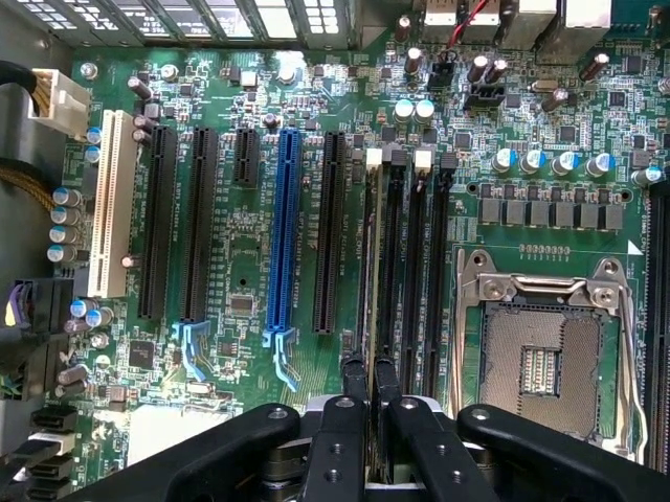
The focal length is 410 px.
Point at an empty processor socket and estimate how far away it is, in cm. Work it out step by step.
Location: (545, 355)
Opposite edges: (483, 363), (596, 373)
Apparent size = √((596 − 483)² + (373 − 363)²) = 113 px
True size ≈ 4.8 cm
Depth = focal length × true size / apparent size = 410 × 4.8 / 113 = 17.4 cm
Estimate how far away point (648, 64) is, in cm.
18.2
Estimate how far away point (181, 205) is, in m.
0.196
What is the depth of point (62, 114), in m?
0.184
